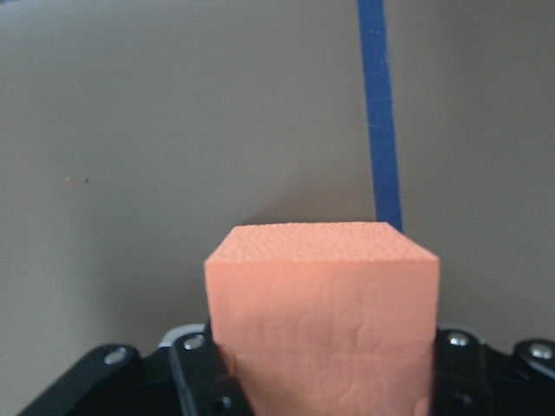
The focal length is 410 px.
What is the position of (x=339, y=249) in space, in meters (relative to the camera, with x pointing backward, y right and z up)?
(-0.116, 0.016, -0.012)

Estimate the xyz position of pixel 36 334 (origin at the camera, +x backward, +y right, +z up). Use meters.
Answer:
(-0.179, -0.110, -0.057)

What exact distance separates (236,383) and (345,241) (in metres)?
0.055

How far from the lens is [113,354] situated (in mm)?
105

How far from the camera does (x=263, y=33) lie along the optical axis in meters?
0.157

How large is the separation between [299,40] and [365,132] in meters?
0.043

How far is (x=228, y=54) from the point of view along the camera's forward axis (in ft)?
0.520

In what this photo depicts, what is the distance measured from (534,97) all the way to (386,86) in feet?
0.182

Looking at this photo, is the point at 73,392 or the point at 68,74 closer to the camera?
the point at 73,392

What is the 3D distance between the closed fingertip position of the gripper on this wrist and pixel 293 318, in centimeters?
5.6

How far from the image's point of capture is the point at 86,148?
16.8cm

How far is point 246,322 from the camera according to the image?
10.6cm

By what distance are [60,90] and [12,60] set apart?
2.4 centimetres

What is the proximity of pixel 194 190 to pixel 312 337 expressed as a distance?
85 mm

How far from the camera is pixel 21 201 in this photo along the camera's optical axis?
17.2cm

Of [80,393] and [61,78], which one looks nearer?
[80,393]

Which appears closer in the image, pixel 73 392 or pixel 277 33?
pixel 73 392

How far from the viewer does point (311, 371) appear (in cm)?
10.7

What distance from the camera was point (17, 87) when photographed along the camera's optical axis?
0.547 feet

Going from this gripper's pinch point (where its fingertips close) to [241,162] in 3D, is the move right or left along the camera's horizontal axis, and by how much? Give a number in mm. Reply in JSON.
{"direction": "left", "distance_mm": 29}

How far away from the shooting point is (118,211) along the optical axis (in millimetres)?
170

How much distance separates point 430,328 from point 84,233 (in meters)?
0.141

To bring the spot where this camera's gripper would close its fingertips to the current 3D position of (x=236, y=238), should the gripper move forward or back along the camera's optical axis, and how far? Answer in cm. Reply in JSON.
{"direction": "back", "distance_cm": 2.4}

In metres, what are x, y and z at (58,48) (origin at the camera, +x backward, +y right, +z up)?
(-0.164, -0.092, 0.064)

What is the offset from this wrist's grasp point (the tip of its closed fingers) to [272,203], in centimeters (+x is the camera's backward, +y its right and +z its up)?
(-0.5, -1.6, 4.0)
